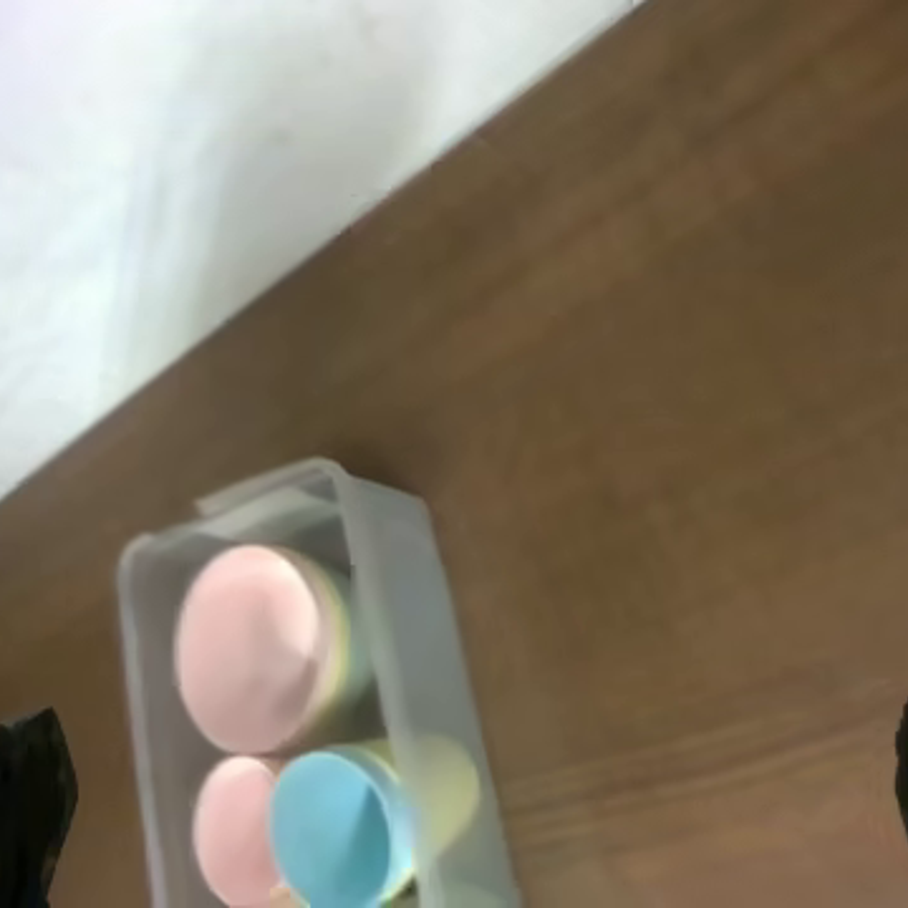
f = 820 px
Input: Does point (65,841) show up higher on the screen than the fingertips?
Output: No.
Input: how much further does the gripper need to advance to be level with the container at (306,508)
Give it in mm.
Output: About 364 millimetres along the axis.
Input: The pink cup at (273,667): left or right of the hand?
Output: Left!
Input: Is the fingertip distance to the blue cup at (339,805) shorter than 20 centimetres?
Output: no
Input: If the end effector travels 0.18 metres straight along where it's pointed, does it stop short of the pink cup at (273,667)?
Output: yes
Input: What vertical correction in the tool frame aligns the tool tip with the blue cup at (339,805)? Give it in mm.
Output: Move 251 millimetres down.
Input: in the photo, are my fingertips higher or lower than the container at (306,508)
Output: The fingertips are lower in the photo.
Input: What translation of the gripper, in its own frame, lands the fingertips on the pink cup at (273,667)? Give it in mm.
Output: Move the gripper 116 millimetres left, 249 millimetres down and 318 millimetres forward.
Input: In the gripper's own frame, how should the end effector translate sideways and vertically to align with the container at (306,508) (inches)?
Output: Shift 3.9 inches left and 6.5 inches down.
